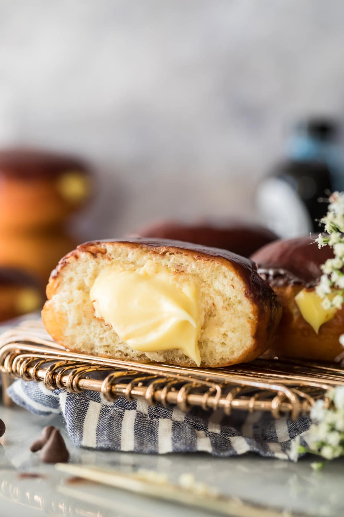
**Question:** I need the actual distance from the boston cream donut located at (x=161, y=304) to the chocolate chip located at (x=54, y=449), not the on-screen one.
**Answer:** ~6.1 centimeters

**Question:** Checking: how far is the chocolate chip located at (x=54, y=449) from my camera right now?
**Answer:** ~27.7 centimeters

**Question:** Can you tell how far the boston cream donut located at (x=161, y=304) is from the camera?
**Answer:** ~30.0 centimeters

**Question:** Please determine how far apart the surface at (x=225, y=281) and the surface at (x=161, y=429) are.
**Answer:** ~5.6 centimeters

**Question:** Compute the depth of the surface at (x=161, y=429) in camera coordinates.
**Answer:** ~29.4 centimeters

